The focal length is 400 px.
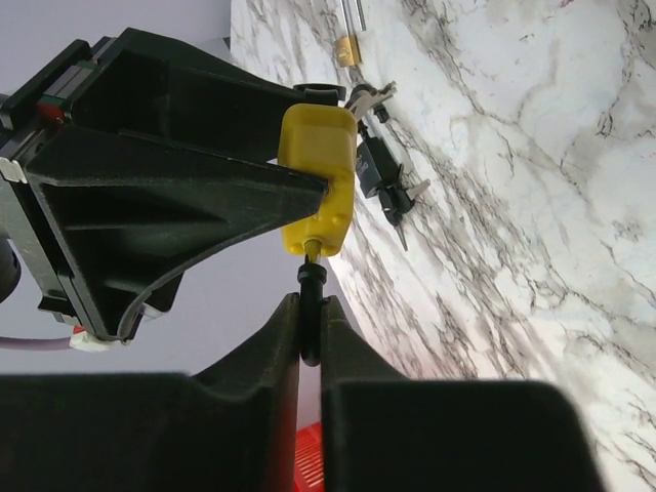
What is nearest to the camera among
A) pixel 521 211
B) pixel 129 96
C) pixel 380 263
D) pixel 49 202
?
pixel 49 202

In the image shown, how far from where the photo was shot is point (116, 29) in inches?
26.21

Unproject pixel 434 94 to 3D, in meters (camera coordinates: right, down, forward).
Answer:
(0.084, -0.126, 0.323)

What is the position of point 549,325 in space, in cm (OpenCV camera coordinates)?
(17.2, 5.8, 31.3)

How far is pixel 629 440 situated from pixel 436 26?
33.3 cm

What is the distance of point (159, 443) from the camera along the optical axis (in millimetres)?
34

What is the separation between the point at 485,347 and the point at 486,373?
0.123 ft

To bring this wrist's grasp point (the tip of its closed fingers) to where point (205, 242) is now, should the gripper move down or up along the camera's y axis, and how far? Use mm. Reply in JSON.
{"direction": "up", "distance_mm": 22}

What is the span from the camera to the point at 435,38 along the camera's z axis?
0.298 m

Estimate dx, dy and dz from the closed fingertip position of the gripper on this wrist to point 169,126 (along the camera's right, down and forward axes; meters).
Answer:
(-0.067, -0.076, 0.033)

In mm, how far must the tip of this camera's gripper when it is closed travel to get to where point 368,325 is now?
579

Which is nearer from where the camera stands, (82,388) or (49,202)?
(82,388)

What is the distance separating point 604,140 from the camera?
0.718 feet

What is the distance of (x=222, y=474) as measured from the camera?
0.052 metres

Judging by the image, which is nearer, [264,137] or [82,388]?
[82,388]

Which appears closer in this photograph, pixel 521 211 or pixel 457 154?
pixel 521 211

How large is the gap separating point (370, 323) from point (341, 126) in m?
0.584

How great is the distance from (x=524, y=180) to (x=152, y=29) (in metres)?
0.707

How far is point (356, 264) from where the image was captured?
641 mm

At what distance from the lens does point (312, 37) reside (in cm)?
46.4

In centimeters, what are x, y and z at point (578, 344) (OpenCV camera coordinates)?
(18.4, 7.0, 29.5)

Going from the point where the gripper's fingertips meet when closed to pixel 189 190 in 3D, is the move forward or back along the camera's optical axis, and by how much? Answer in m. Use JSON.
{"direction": "back", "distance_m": 0.029}

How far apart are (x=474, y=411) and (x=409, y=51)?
1.148 ft

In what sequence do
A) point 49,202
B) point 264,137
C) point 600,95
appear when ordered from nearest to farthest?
point 49,202
point 264,137
point 600,95

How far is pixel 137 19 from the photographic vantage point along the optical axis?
2.196ft

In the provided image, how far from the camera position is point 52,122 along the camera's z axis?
123 mm

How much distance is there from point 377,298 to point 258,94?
485 mm
